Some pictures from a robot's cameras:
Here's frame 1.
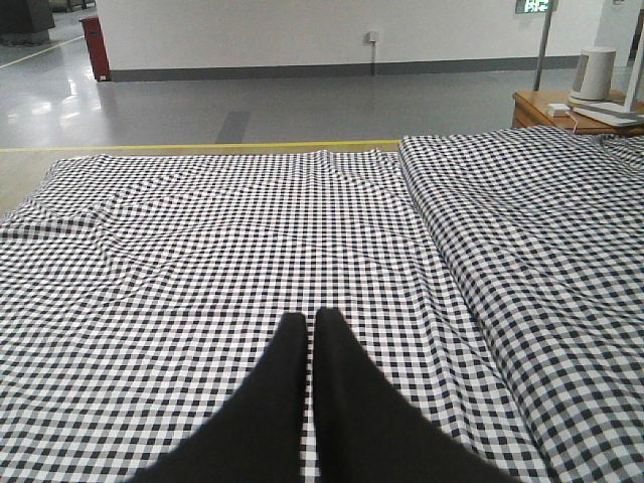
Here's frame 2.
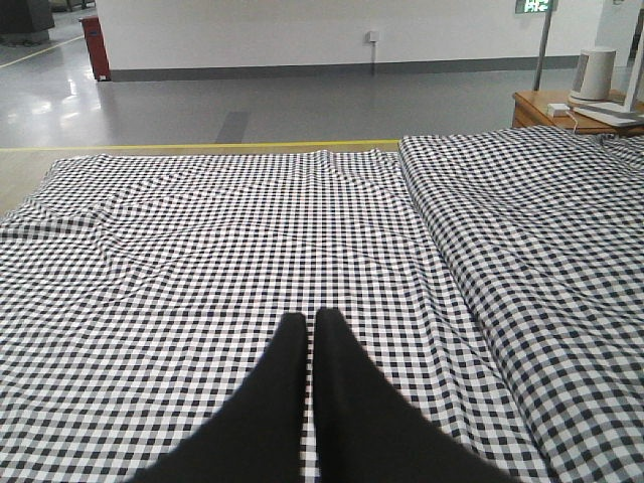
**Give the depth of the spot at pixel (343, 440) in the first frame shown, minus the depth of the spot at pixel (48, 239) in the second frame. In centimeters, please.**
-100 cm

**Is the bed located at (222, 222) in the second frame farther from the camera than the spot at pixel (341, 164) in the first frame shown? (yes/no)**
no

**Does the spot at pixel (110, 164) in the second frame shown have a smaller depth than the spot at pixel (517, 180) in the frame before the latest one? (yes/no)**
no

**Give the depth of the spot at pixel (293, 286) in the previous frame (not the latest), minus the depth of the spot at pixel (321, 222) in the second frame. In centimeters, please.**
-20 cm

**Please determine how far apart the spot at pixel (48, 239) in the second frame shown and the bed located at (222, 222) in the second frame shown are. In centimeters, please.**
about 36 cm

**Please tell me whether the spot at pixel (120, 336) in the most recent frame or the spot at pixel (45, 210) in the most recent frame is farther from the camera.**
the spot at pixel (45, 210) in the most recent frame

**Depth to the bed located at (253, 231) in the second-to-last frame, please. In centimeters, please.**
about 107 cm

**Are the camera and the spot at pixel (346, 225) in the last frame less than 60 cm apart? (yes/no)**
no

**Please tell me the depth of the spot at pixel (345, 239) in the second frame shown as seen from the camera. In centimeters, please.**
about 103 cm

